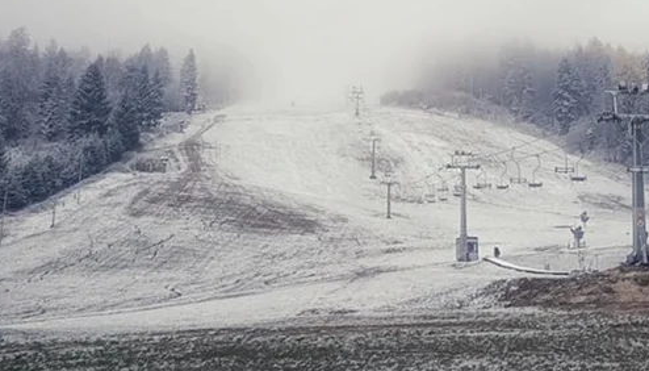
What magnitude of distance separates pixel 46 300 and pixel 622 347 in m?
50.3

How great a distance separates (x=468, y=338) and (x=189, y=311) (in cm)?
2867

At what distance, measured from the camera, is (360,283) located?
64669mm

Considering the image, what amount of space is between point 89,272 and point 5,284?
729 cm

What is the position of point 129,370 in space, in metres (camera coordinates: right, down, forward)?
(-6.37, 6.13, 29.04)

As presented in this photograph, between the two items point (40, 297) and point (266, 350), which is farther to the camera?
point (40, 297)

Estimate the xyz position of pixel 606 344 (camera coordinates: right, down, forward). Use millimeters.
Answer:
(10679, 5999, 31468)

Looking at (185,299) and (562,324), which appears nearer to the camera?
(562,324)

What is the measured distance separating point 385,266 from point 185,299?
17.4 meters

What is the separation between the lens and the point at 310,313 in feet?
176

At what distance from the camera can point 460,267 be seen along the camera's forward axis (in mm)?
68739

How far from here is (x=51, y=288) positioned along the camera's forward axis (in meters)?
73.1

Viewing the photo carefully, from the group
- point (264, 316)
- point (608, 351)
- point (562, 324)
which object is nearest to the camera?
point (608, 351)

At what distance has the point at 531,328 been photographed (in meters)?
38.4

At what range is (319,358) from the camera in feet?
97.4

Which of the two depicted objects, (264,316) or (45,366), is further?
(264,316)

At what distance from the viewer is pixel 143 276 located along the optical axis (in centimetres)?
7755

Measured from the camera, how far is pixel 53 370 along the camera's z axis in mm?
29630

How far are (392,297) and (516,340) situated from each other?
24612 millimetres

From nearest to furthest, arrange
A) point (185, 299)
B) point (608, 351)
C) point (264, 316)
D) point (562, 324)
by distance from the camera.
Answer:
point (608, 351) < point (562, 324) < point (264, 316) < point (185, 299)

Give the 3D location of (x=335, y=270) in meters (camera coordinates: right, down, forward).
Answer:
(1.15, 7.46, 75.12)

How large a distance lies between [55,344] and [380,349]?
16.0 metres

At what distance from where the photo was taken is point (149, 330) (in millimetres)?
45866
